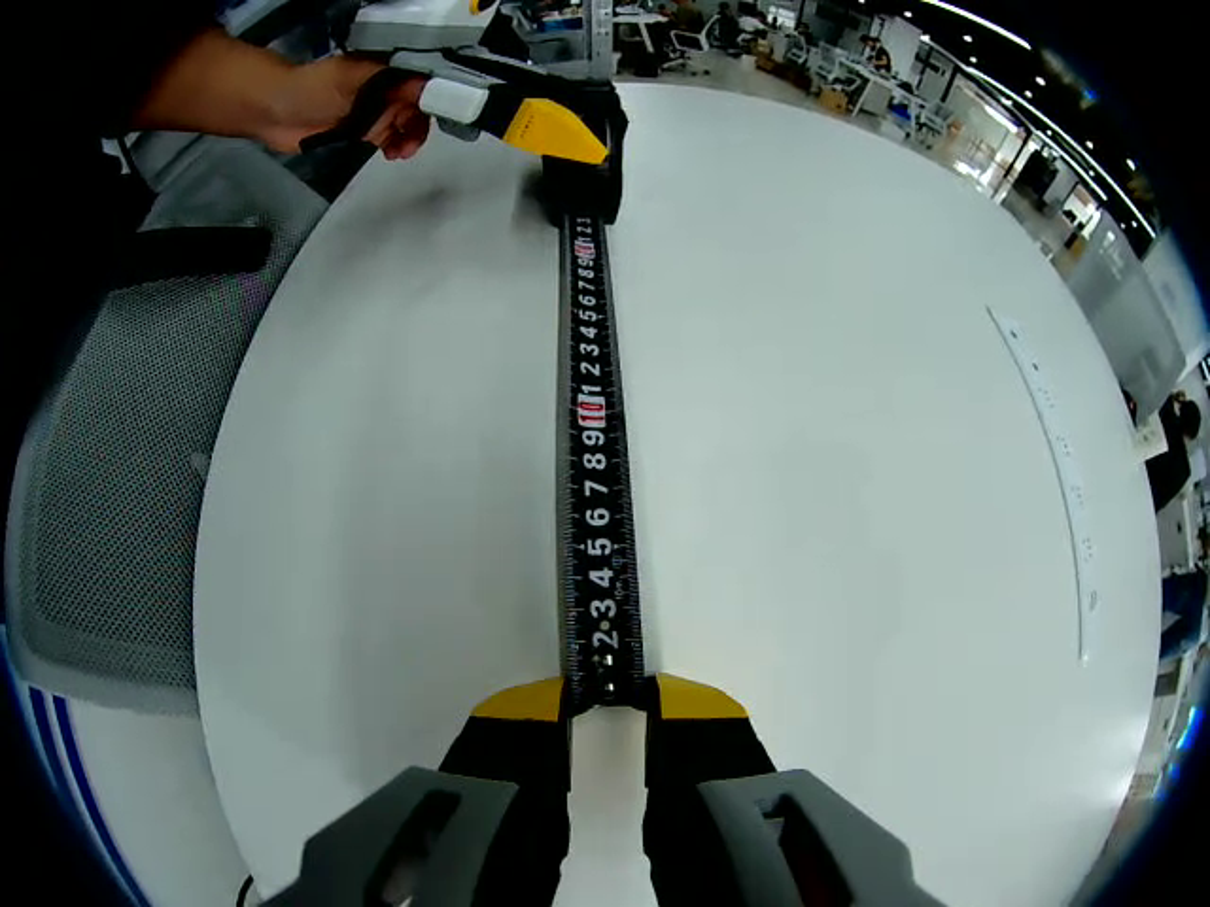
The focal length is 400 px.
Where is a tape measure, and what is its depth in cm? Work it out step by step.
Pixel: (598, 565)
Edge pixels: (560, 465), (628, 461)
Span in the image = sqrt((628 - 560)^2 + (465 - 461)^2) = 68 px
Actual span ≈ 2.2 cm
Depth = focal length * actual span / span in the image = 400 * 2.2 / 68 = 12.9 cm
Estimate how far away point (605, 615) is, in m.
0.113
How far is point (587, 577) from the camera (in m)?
0.116
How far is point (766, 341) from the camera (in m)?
0.173
